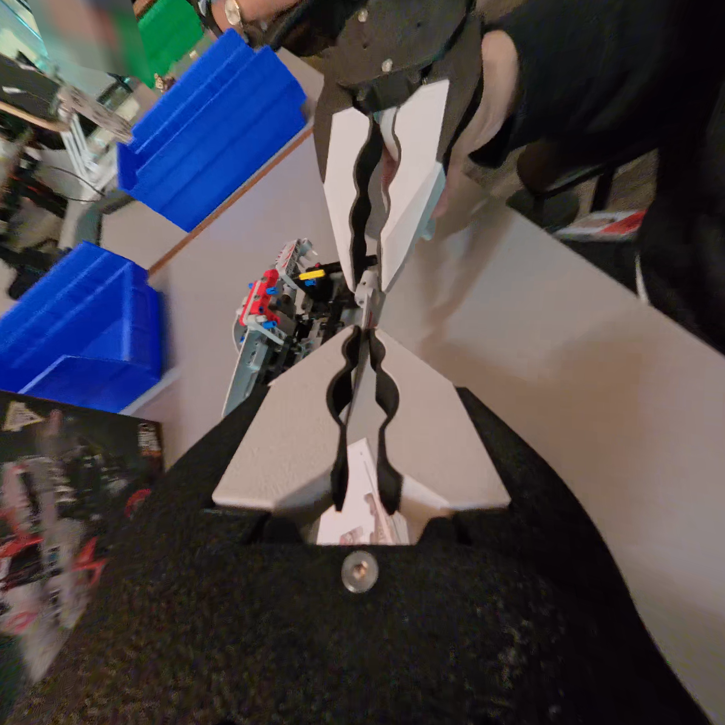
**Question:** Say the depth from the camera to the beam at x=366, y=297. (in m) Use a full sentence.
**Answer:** The range from the camera to the beam at x=366, y=297 is 0.153 m.

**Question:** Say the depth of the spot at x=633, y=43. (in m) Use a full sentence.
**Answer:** The range from the camera to the spot at x=633, y=43 is 0.197 m.

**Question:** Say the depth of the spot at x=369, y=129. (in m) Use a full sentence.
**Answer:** The range from the camera to the spot at x=369, y=129 is 0.161 m.

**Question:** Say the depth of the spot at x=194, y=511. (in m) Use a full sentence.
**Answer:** The range from the camera to the spot at x=194, y=511 is 0.062 m.

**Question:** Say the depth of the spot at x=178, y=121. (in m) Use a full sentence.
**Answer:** The range from the camera to the spot at x=178, y=121 is 0.549 m.

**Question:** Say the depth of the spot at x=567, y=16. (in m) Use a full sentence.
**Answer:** The range from the camera to the spot at x=567, y=16 is 0.189 m.

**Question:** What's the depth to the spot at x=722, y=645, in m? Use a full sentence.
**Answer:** Measured from the camera, the spot at x=722, y=645 is 0.137 m away.

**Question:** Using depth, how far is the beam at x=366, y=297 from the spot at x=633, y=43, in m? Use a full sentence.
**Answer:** Going straight from the beam at x=366, y=297 to the spot at x=633, y=43 covers 0.250 m.

